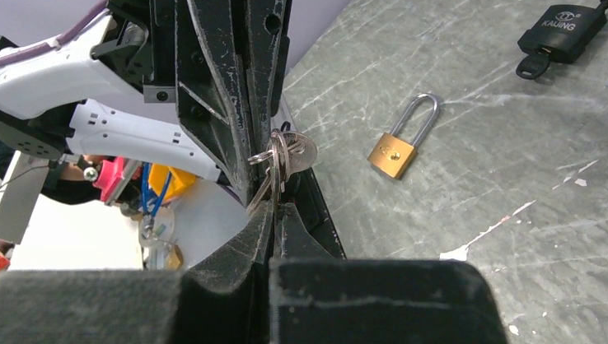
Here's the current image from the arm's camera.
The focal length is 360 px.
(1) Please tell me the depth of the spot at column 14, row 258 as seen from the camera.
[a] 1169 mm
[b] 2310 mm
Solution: [b] 2310 mm
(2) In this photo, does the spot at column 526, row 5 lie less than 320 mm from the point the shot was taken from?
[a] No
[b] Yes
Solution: [a] No
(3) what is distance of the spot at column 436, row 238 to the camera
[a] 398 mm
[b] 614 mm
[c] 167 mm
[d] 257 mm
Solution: [a] 398 mm
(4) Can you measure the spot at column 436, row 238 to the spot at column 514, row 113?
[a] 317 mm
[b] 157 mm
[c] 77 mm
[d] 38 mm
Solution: [b] 157 mm
